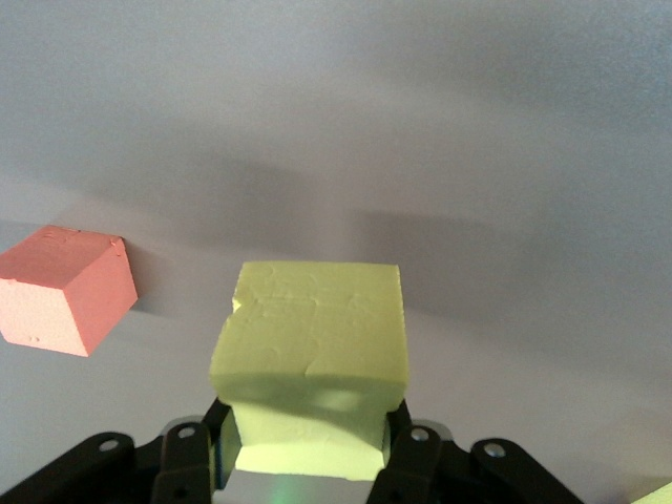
[INFO] depth of the spot at pixel (126, 232): 0.284 m
[INFO] estimated depth of the spot at pixel (40, 99): 0.237 m
[INFO] the spot at pixel (362, 468) z distance from camera: 0.146 m
[INFO] range to the spot at pixel (573, 206): 0.230 m
